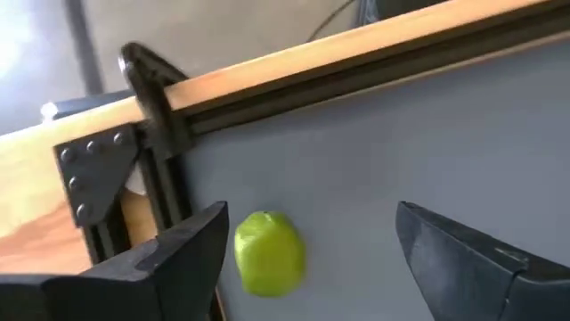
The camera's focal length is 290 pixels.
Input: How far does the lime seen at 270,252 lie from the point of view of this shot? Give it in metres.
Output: about 0.17 metres
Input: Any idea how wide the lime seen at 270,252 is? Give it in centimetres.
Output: about 4 centimetres
